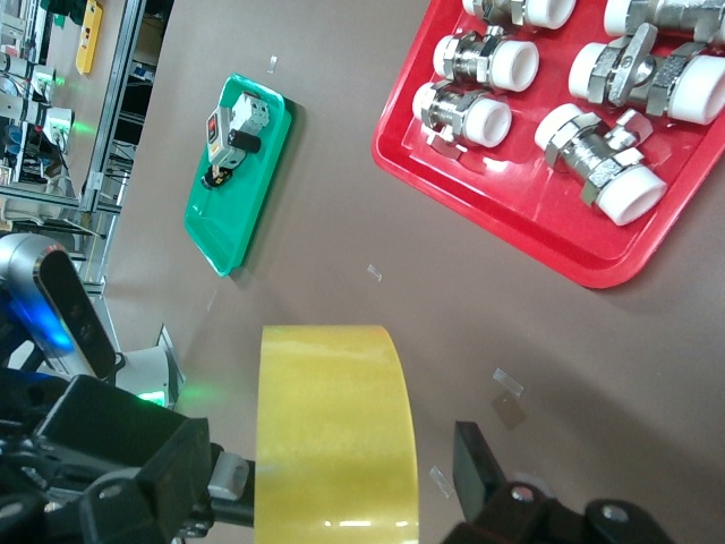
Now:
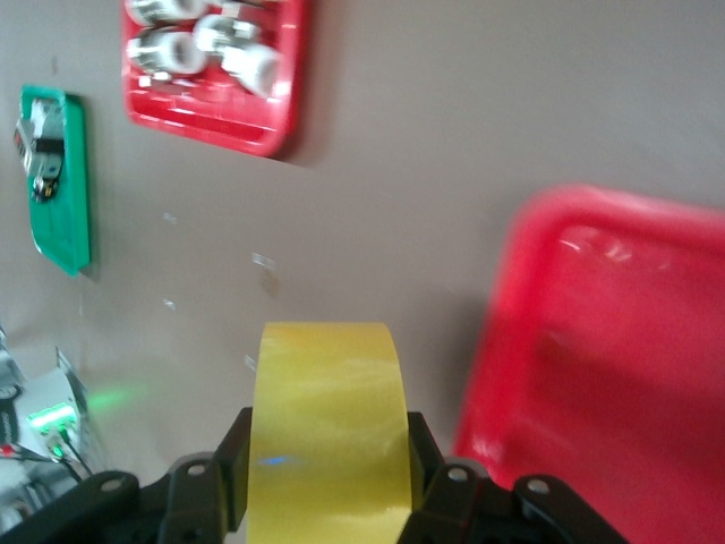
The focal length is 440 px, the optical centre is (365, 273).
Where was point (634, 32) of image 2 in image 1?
out of view
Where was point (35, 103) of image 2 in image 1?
[244, 97]
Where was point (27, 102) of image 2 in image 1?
[233, 92]
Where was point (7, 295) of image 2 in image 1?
[124, 248]
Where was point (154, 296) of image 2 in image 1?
hidden
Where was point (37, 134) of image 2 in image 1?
[236, 126]
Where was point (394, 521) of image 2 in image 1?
out of view
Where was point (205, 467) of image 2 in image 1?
on the gripper
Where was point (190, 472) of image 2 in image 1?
on the gripper
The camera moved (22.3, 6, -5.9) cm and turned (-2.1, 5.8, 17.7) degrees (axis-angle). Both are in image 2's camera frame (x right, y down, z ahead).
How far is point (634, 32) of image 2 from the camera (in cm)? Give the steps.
Same point in image 1: out of view, so can't triangulate
Depth ≈ 23.5 cm
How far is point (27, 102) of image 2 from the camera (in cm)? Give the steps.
Same point in image 1: (233, 92)
Lens distortion: small
Without the rotation = (233, 92) rotated by (2.1, -5.8, -17.7) degrees = (126, 124)
Disparity in x = 126 - 27 = 99 px
Pixels from centre = 126 - 365 = -239 px
Depth = (focal length · move right - pixels from centre · move ahead) / disparity = (440 · 22.3 - (-239) · (-5.9)) / 99 = (9812 - 1410.1) / 99 = 8401.9 / 99 = 84.9 cm
